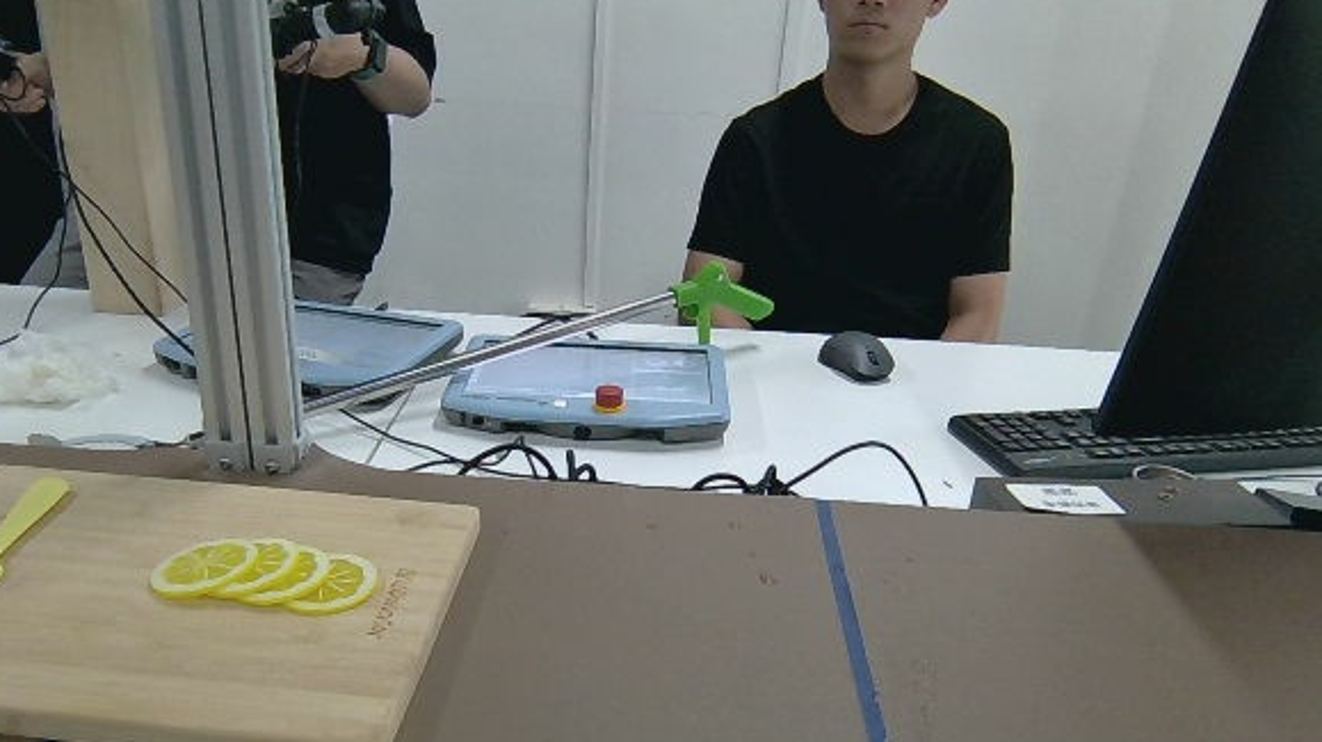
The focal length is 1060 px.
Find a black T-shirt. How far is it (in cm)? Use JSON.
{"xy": [848, 227], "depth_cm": 161.1}
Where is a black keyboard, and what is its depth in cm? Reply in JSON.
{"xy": [1026, 444], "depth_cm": 106.9}
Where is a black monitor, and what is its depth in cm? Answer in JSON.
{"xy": [1222, 352], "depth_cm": 76.3}
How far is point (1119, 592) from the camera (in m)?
0.661
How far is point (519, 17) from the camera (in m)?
2.371
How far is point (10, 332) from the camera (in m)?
1.279
